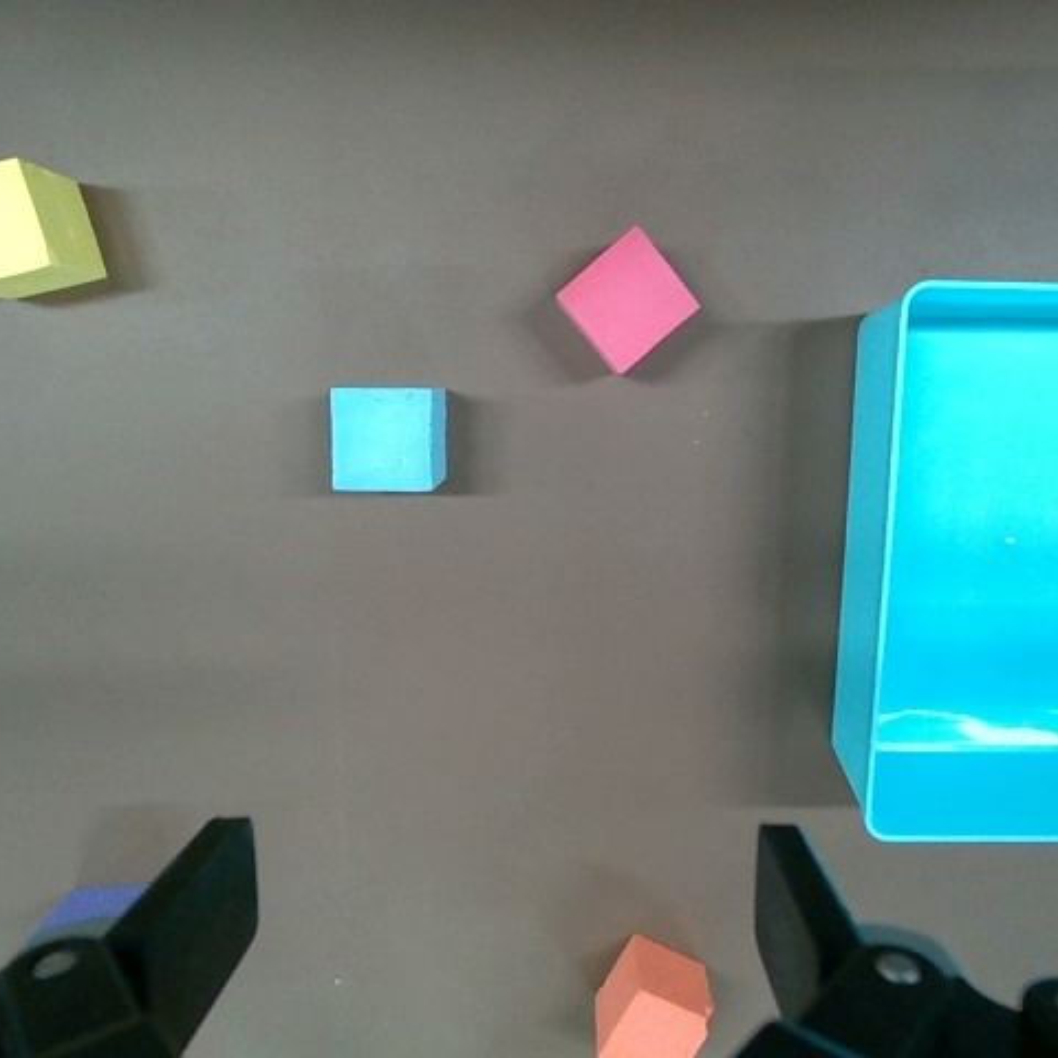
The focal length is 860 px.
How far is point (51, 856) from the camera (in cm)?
61.6
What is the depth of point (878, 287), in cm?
54.6
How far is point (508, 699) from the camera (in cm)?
59.6
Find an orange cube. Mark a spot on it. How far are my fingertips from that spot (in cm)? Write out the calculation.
Where the fingertips would meet: at (513, 843), depth ≈ 16.4 cm
Orange cube: at (655, 999), depth ≈ 57.3 cm
Forward = object depth - fingertip depth = 57.3 - 16.4 = 40.9 cm
Right of the fingertips ≈ 6.9 cm
Down from the fingertips ≈ 25.6 cm
Total distance = √(forward² + right² + down²) = √(40.9² + 6.9² + 25.6²) = 48.7 cm
